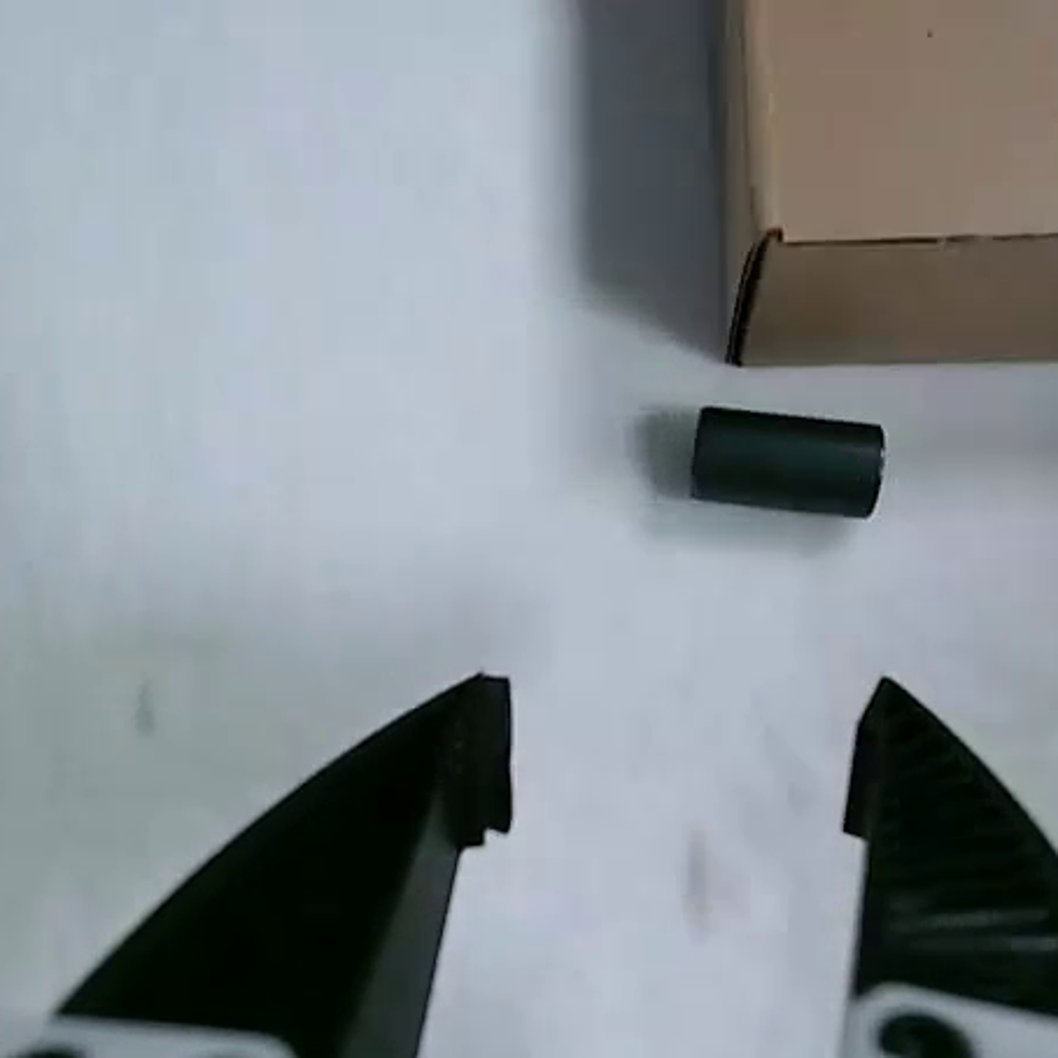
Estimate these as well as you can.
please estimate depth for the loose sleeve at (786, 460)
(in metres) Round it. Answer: Around 0.20 m.
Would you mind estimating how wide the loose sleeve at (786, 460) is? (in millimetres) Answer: Around 18 mm across.
